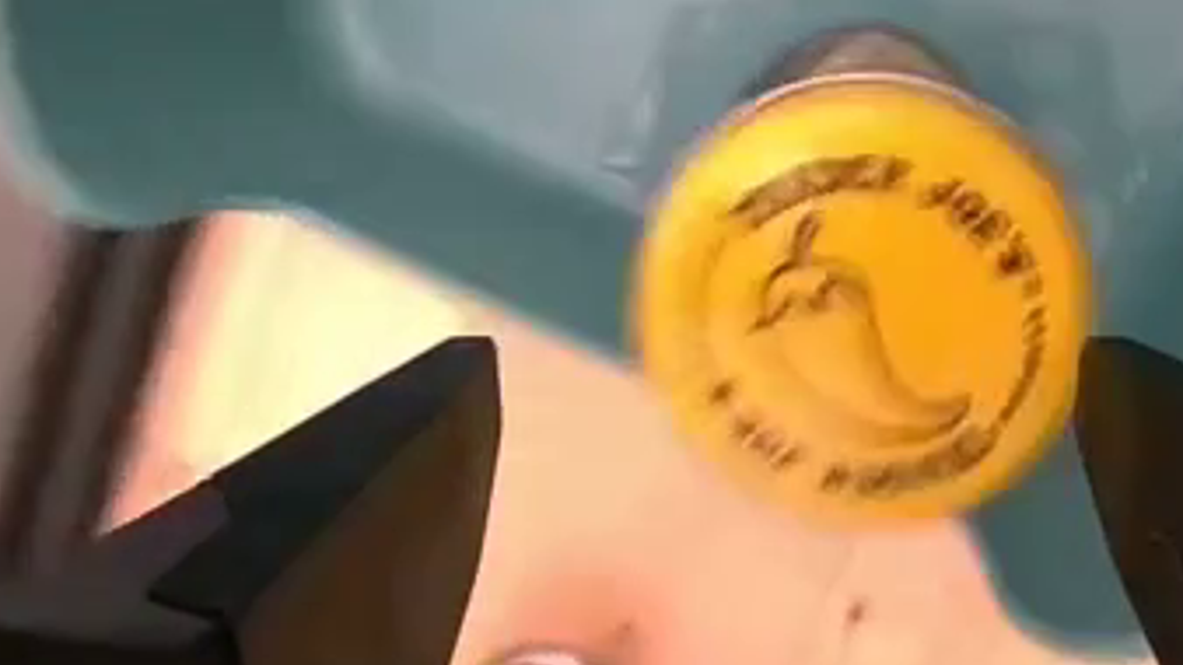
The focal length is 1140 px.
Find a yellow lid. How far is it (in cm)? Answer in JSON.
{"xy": [862, 278], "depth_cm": 11.4}
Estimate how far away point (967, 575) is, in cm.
23.9
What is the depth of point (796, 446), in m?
0.120
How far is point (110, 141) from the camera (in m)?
0.171
